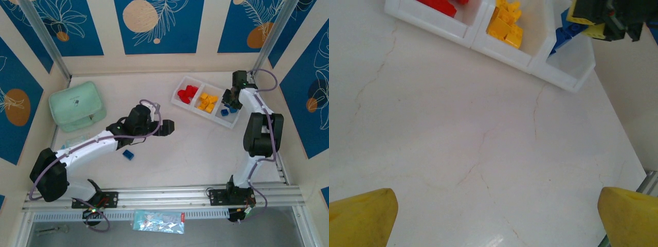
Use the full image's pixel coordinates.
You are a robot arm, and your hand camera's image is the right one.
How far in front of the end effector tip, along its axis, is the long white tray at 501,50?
Still 27.2 cm.

